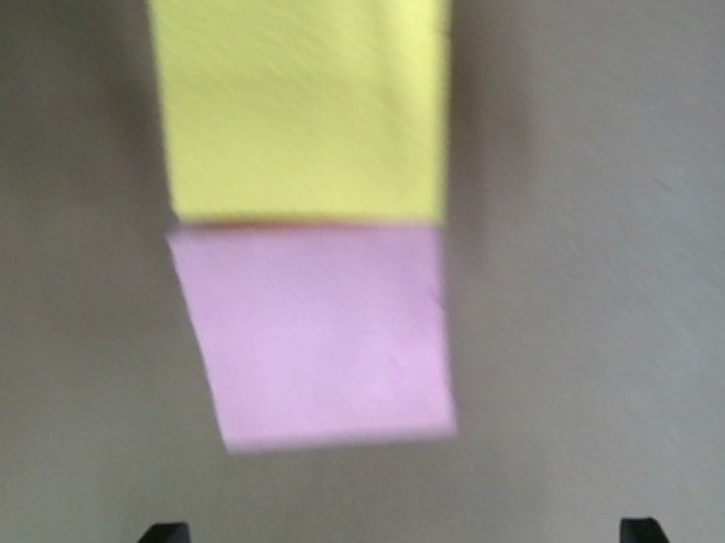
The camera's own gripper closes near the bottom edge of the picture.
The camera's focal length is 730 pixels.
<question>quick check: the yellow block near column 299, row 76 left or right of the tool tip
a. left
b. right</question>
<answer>a</answer>
